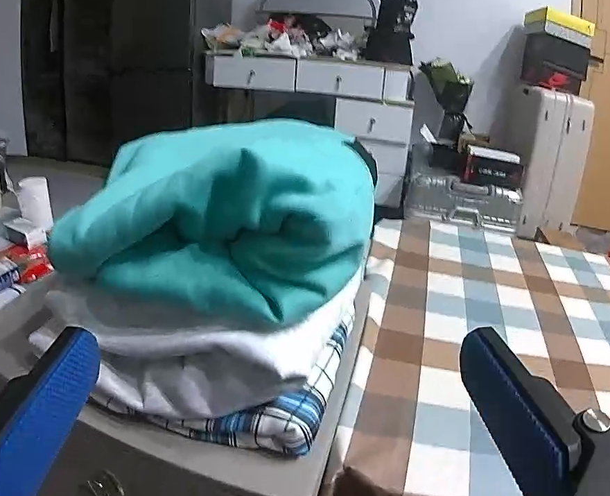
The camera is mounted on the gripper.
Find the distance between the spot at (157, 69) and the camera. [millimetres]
Its depth is about 1596mm.
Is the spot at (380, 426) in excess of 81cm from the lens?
no
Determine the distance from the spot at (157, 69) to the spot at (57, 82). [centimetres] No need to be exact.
Somewhere around 61cm.
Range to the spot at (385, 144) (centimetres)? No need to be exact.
The spot at (385, 144) sits about 161cm away.
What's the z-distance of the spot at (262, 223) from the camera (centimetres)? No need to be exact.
The depth is 24cm.
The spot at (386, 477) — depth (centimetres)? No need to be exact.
Somewhere near 31cm.
